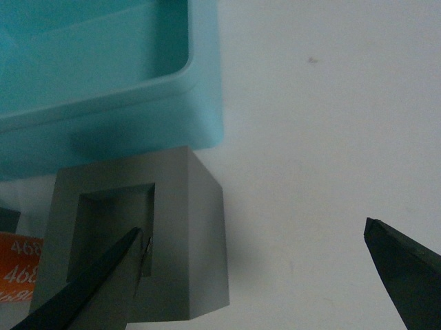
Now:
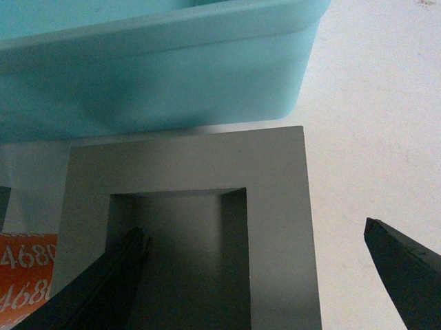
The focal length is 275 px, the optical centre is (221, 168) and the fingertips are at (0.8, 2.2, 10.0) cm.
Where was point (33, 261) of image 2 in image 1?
[32, 251]
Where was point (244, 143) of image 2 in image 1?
[155, 157]
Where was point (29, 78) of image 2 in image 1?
[38, 129]
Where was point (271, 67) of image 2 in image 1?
[183, 113]
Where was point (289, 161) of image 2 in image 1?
[179, 166]
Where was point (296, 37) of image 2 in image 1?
[188, 95]
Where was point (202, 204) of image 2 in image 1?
[138, 199]
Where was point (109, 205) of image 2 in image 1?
[78, 200]
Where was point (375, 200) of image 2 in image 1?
[278, 199]
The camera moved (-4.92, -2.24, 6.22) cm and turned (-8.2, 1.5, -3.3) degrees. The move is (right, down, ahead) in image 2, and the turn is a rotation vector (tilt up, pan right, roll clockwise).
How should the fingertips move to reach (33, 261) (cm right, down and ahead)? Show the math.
Match in image 1: (32, 251)
Lens distortion: small
Corrected for the turn = (32, 251) rotated by (8.2, -1.5, 3.3) degrees = (24, 200)
Shift in y = 200 - 261 = -61 px
Pixels from centre = 200 - 168 = 32 px
Depth = (focal length * move down - pixels from centre * move ahead) / shift = (275 * (-2.24) - 32 * 6.22) / (-61) = (-616 - 199.04) / (-61) = -815.04 / (-61) = 13.4 cm
Right of the camera ~ -9.3 cm
Down from the camera ~ 4.6 cm
Offset = (right, down, depth) - fingertips = (-9.3, 4.6, 13.4) - (0.8, 2.2, 10.0) = (-10.1, 2.4, 3.4) cm
Would the fingertips close on that exact spot? no
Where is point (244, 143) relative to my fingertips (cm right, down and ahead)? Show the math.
Match in image 1: (155, 157)
Lens distortion: small
Corrected for the turn = (155, 157) rotated by (8.2, -1.5, 3.3) degrees = (148, 113)
Shift in x = 148 - 244 = -96 px
Pixels from centre = 148 - 221 = -73 px
Depth = (focal length * move right - pixels from centre * move ahead) / shift = (275 * (-4.92) - (-73) * 6.22) / (-96) = (-1353 - (-454.06)) / (-96) = -898.94 / (-96) = 9.4 cm
Right of the camera = (x - centre x) * depth / focal length = (244 - 221) * 9.4 / 275 = 0.8 cm
Down from the camera = (y - centre y) * depth / focal length = (143 - 168) * 9.4 / 275 = -0.9 cm
Offset = (right, down, depth) - fingertips = (0.8, -0.9, 9.4) - (0.8, 2.2, 10.0) = (0.0, -3.1, -0.6) cm
Would the fingertips close on that exact spot? no
